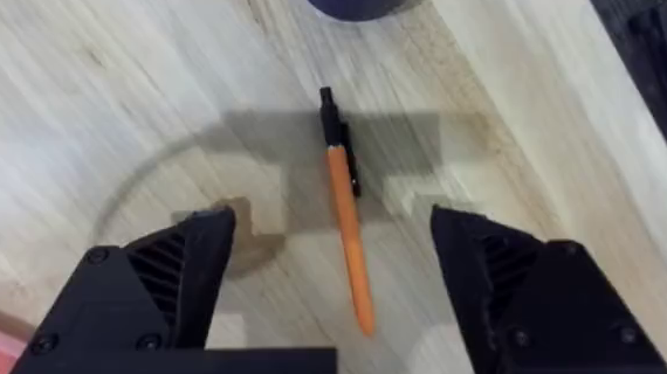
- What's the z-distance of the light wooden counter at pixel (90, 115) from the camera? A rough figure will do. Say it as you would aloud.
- twenty-three centimetres
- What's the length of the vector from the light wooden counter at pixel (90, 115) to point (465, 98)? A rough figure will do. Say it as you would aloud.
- twenty-one centimetres
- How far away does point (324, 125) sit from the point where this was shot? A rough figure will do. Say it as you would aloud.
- twenty-four centimetres
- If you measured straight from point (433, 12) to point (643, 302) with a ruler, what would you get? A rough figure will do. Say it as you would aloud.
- twenty-four centimetres
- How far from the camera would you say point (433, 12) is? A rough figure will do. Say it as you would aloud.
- twenty-five centimetres
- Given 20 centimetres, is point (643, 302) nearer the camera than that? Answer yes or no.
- no
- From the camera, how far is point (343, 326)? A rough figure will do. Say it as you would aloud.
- twenty-six centimetres
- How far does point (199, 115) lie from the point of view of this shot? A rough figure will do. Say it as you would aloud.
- twenty-four centimetres
